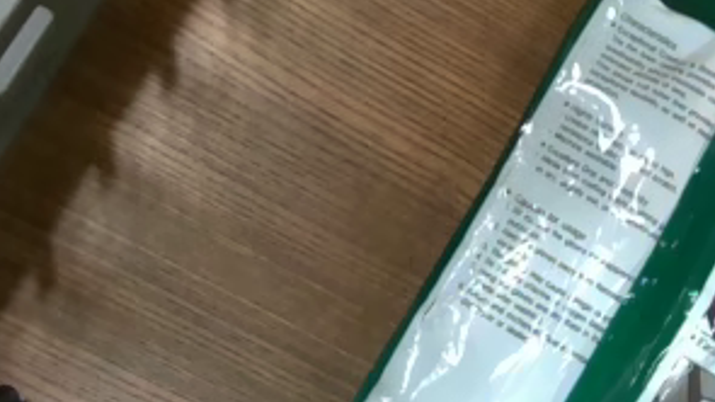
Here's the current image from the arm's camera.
Question: What depth would a depth sensor at the camera report for the surface at 83,146?
Answer: about 26.7 centimeters

Question: How much distance separates the camera from the surface at 539,30?
Answer: about 25.6 centimeters

Question: In this picture, how far from the camera is the surface at 115,64?
Answer: about 26.8 centimeters

Question: How far from the camera would you say the surface at 510,332 is?
Answer: about 23.4 centimeters

Question: the depth at the surface at 548,301?
Answer: about 23.3 centimeters

